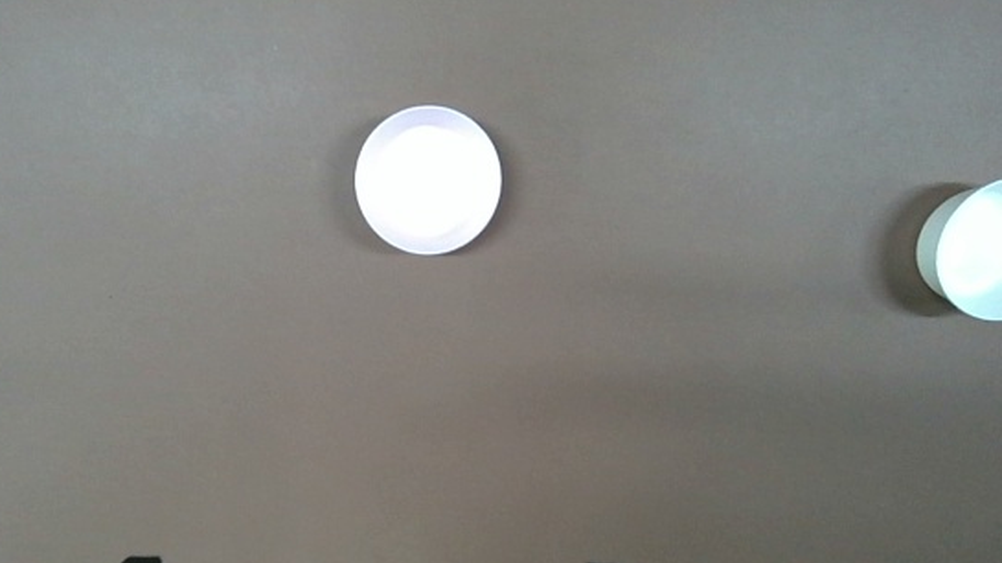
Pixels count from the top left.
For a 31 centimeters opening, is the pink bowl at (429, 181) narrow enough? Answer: Yes
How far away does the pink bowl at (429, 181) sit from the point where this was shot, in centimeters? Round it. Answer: 62 centimeters
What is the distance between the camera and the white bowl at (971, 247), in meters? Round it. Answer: 0.59 meters
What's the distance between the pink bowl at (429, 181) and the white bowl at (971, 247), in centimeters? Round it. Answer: 46 centimeters
